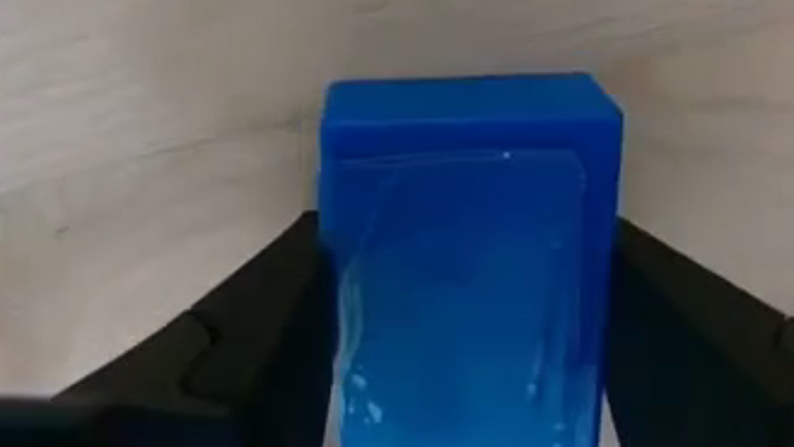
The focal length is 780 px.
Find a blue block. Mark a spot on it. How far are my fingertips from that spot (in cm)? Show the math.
Where the fingertips would meet: pixel (458, 248), depth ≈ 11.0 cm
Blue block: pixel (466, 163), depth ≈ 8.6 cm
Forward = object depth − fingertip depth = 8.6 − 11.0 = -2.4 cm
Right of the fingertips ≈ -0.1 cm
Down from the fingertips ≈ -1.3 cm
Distance = √(forward² + right² + down²) = √((-2.4)² + (-0.1)² + (-1.3)²) = 2.7 cm
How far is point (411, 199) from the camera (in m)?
0.087
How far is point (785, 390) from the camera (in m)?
0.060
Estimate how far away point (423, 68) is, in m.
0.098
